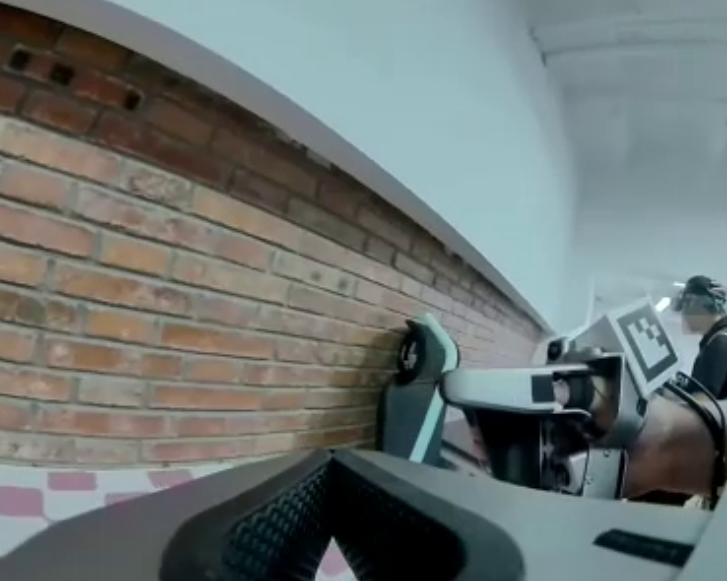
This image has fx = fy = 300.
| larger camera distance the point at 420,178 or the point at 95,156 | the point at 420,178 |
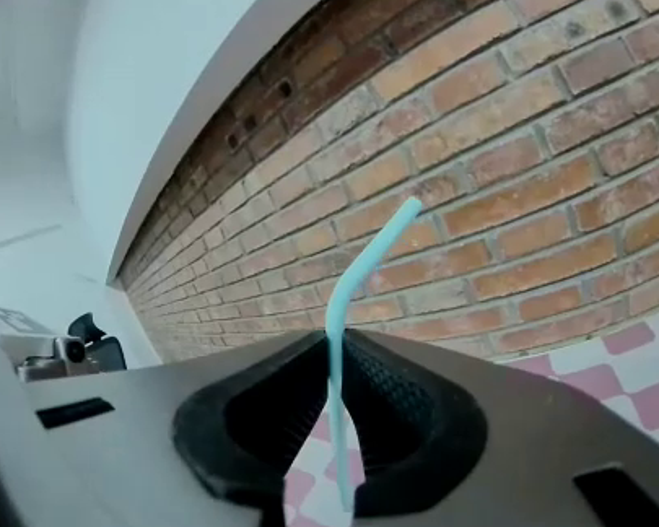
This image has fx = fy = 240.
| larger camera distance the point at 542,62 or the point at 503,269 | the point at 503,269 |
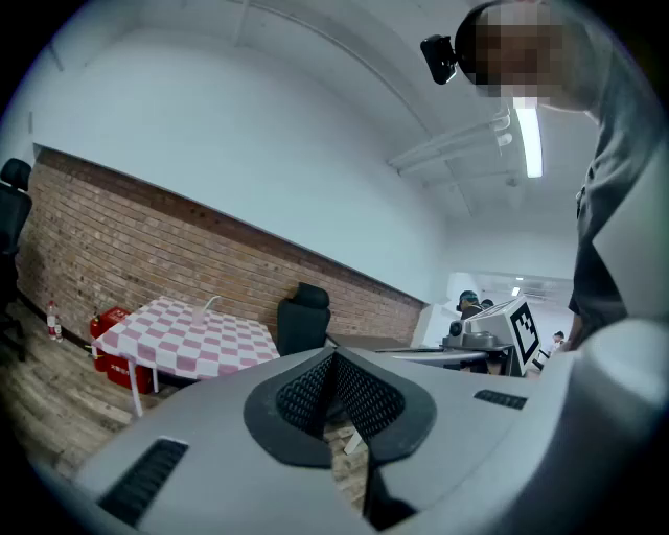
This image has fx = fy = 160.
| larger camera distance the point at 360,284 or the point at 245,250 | the point at 360,284 |
